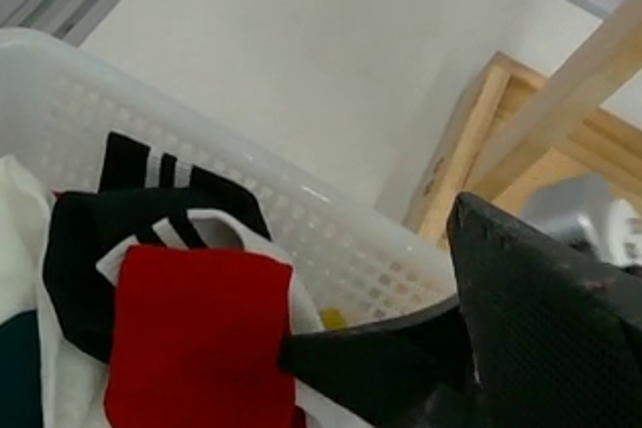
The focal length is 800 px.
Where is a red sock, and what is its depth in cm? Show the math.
Location: (200, 331)
Edges: (111, 359), (276, 359)
Apparent size = 276 - 111 = 165 px
Actual size ≈ 7.8 cm
Distance = focal length × actual size / apparent size = 800 × 7.8 / 165 = 37.8 cm
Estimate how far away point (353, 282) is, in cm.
46.2
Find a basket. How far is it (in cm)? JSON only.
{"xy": [19, 92], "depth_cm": 47.4}
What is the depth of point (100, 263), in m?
0.386
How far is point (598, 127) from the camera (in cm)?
59.1
